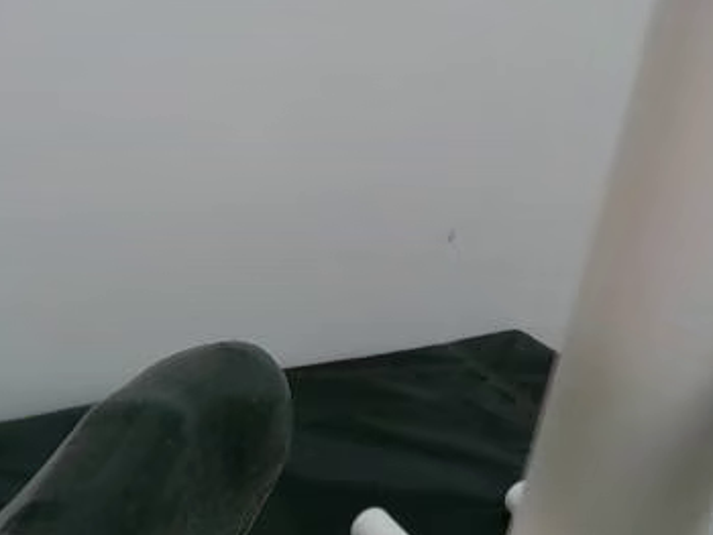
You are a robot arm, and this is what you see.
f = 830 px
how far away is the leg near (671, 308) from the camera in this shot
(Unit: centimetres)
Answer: Roughly 9.6 centimetres from the viewpoint.
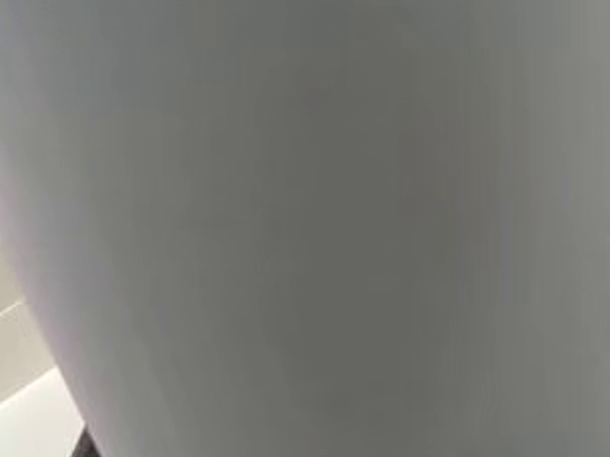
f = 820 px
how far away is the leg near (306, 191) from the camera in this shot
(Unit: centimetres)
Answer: Roughly 5.2 centimetres from the viewpoint.
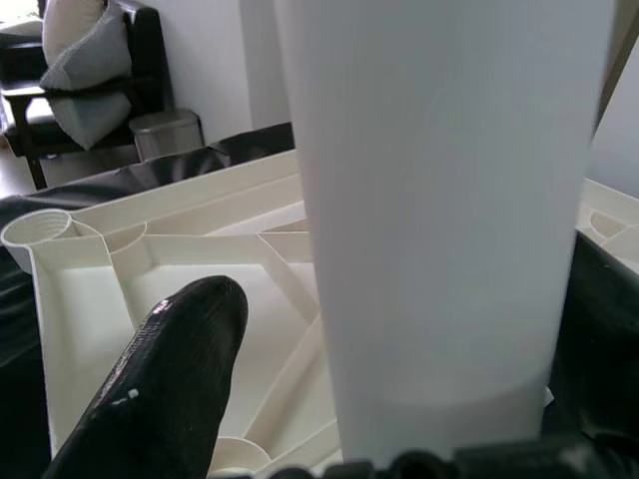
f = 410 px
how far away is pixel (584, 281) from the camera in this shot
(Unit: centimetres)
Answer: Roughly 6.6 centimetres from the viewpoint.
